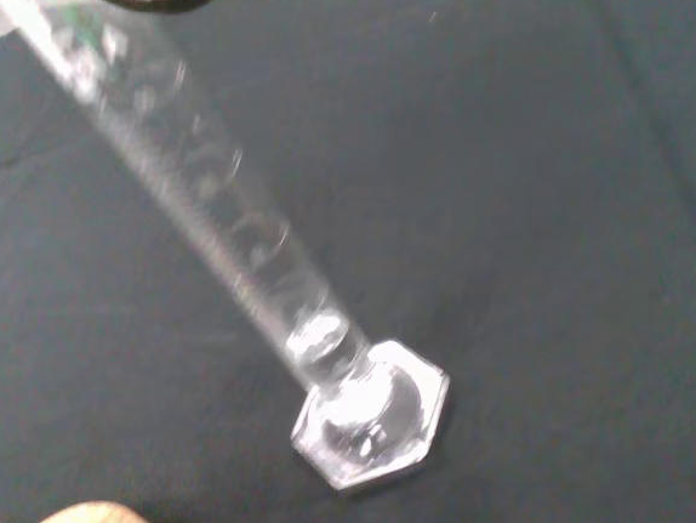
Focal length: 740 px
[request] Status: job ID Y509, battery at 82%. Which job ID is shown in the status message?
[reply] The job ID is Y509.
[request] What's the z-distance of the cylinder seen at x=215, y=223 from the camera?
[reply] About 8.1 inches
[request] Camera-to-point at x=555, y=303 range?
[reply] About 11.2 inches
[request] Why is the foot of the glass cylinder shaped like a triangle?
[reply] The foot isn't a triangle; it's a hexagon.
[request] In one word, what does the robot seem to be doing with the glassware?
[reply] Grasping
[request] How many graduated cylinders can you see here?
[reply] Just one
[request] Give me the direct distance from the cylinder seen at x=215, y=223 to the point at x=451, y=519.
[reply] About 4.9 inches
